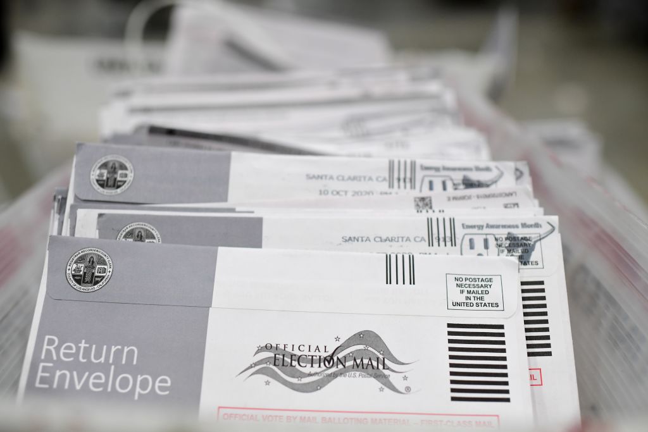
Question: For this image, determine the depth of the mail-in ballot envelope at pixel [332, 206]. [millimetres] A rough figure will do. Write numbers in words.
Answer: three hundred eighty-one millimetres

Question: What's the distance to the black barcode at pixel [478, 362] from the camera position (millimetres)? A rough figure will do. Write numbers in words.
Answer: three hundred forty-one millimetres

Question: Can you estimate how far the black barcode at pixel [478, 362] is from the wavy banner graphic at pixel [330, 364] (millimetres)? A rough figure will do. Write numbers in words.
Answer: seventy millimetres

Question: I'm wondering how far the circular seal logo at pixel [88, 269] is from the spot at pixel [442, 255]. [millimetres] A rough figure will do. Write numbers in words.
Answer: one hundred seventy-three millimetres

Question: 510 millimetres: is the spot at pixel [440, 210] farther than that from the camera? True or false?
Answer: false

Question: How far would I have to move to get from the spot at pixel [350, 240] to the mail-in ballot envelope at pixel [332, 206] in a straight line (millimetres)? A rough figure will do. Write numbers in words.
Answer: twenty-four millimetres

